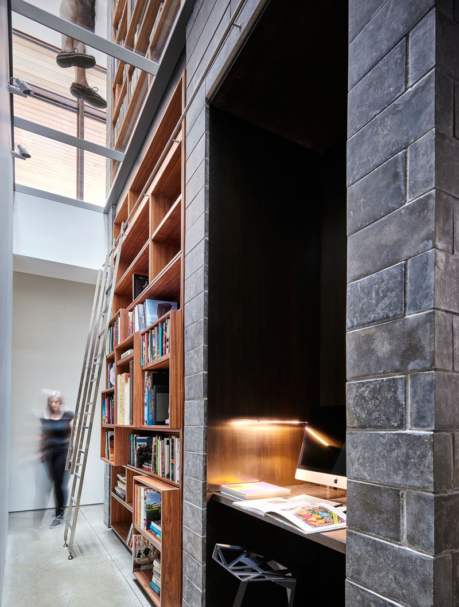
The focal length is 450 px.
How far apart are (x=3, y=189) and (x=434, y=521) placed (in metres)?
2.26

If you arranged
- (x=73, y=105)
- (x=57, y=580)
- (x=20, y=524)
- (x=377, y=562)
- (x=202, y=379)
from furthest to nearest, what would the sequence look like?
(x=20, y=524) > (x=73, y=105) > (x=57, y=580) > (x=202, y=379) > (x=377, y=562)

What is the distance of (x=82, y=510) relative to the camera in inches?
192

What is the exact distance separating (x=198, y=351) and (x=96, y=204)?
10.5ft

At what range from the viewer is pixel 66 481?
4949 mm

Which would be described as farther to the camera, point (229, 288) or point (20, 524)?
point (20, 524)

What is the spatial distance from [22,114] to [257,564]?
3618mm

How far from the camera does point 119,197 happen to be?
4438 mm

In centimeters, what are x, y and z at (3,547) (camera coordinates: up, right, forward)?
(-156, -145, 289)

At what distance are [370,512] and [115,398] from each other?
3.05 meters

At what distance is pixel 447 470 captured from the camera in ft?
2.71

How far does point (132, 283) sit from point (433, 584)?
135 inches

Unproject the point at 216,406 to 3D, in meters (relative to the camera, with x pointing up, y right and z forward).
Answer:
(-0.44, -0.06, 1.94)

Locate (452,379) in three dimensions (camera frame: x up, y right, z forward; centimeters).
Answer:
(-14, 42, 85)

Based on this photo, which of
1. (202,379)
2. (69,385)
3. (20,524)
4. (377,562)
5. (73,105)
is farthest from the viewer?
(69,385)

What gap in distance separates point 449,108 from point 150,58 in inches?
92.4

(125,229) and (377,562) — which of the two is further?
(125,229)

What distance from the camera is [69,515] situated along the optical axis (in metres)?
3.78

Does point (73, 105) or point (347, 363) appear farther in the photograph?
point (73, 105)

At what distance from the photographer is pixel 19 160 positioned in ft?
13.6

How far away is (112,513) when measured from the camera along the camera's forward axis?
13.2 ft

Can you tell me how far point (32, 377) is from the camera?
5.10 m

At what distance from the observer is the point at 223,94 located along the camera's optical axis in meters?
2.01
